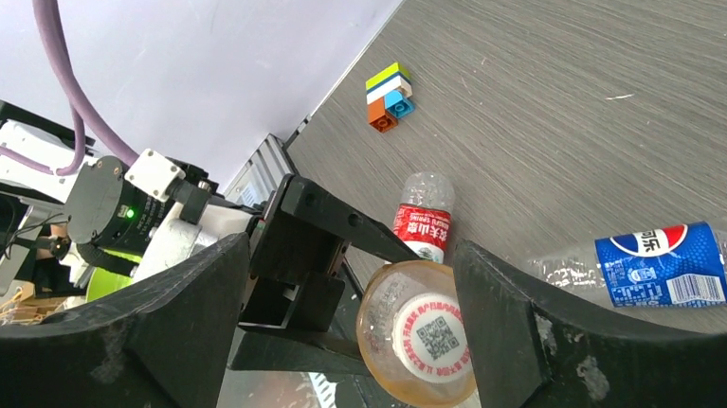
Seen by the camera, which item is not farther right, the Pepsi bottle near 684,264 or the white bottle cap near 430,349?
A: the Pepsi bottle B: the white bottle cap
B: the white bottle cap
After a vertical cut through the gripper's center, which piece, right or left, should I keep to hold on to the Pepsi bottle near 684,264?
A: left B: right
B: right
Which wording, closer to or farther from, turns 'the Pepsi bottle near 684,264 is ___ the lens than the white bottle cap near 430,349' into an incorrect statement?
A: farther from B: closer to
B: closer to
